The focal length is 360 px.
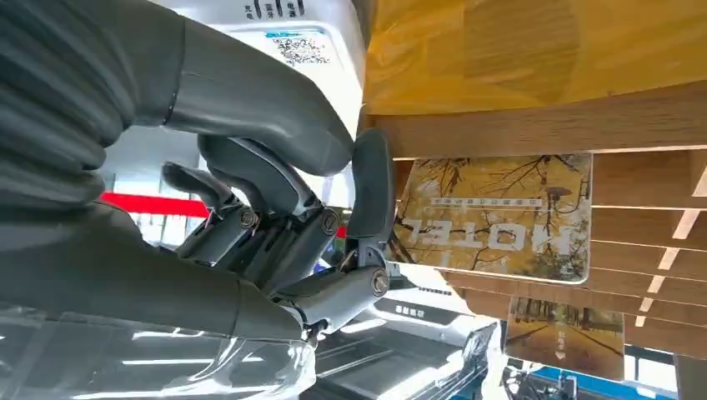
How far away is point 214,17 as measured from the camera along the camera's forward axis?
12.1 cm

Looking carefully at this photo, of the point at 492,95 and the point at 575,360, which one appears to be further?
the point at 575,360

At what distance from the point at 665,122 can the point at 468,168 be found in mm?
49

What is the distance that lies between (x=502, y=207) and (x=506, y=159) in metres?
0.02

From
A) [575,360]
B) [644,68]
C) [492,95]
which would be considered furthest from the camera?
[575,360]

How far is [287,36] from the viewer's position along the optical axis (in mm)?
128

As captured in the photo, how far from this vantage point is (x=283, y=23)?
12.0 centimetres

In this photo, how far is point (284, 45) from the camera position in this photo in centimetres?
13.4

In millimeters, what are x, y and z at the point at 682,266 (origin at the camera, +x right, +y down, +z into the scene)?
(122, 24, 133)

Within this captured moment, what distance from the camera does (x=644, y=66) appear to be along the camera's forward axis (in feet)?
0.30

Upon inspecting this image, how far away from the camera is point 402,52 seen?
5.14 inches

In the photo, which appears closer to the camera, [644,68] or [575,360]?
[644,68]

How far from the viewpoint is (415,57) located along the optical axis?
12.8 cm

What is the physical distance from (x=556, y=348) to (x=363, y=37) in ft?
0.58

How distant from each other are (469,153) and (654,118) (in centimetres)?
4.6

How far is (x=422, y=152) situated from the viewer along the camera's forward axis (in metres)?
0.12

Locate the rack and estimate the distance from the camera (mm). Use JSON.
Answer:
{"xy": [584, 117], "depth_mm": 98}

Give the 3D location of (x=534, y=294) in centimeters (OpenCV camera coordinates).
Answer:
(9.9, 5.1, 19.8)
